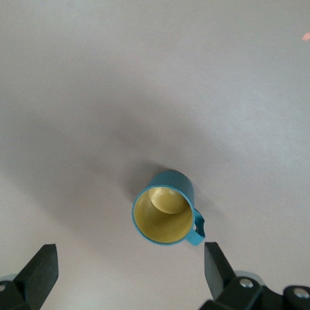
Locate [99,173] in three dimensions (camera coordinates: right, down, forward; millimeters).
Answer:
(-96, 32, 428)

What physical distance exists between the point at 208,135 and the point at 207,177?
0.216 feet

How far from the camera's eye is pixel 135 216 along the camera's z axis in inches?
13.24

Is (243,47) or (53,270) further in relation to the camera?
(243,47)

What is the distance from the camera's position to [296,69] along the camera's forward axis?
34.7 cm

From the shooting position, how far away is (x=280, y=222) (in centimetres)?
38.6

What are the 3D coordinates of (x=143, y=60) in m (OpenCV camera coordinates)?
(-0.018, -0.145, 0.383)

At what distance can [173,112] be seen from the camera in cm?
38.8

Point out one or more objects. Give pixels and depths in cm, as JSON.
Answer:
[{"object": "cup", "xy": [166, 209], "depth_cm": 41.1}]

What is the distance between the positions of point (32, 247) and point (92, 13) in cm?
43.9

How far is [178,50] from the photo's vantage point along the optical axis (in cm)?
37.1

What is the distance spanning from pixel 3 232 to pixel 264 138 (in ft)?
1.678

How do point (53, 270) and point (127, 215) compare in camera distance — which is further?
point (127, 215)

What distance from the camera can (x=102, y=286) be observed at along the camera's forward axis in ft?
1.528

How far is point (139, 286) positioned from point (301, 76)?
43.0cm

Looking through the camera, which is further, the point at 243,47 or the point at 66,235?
the point at 66,235

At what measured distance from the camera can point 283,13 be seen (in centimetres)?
33.9

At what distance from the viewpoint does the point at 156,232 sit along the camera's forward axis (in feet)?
1.158
